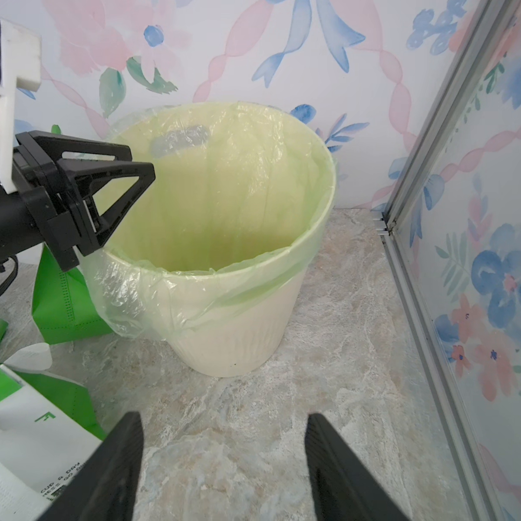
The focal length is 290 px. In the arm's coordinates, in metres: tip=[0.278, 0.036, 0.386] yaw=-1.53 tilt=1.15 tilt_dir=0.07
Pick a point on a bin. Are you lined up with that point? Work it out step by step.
Bin: at (231, 304)
Going straight down, the gripper lands at: (246, 495)
Offset right in the picture ≈ -0.006 m
Offset up in the picture ≈ 0.101 m
Picture right, in the arm's axes = (cos(yaw), sin(yaw)) = (cos(-1.53), sin(-1.53)) = (0.041, -0.999)
Picture up, in the arm's axes = (-sin(yaw), cos(yaw)) = (0.999, 0.041)
Move = offset right × picture right + offset up × picture up = -0.006 × (0.041, -0.999) + 0.101 × (0.999, 0.041) = (0.101, 0.010) m
New position = tip + move = (0.278, 0.036) + (0.101, 0.010) = (0.379, 0.046) m
Distance to move = √(0.101² + 0.010²) = 0.101 m
Lined up (within 0.02 m)? 0.101 ≥ 0.02, so no
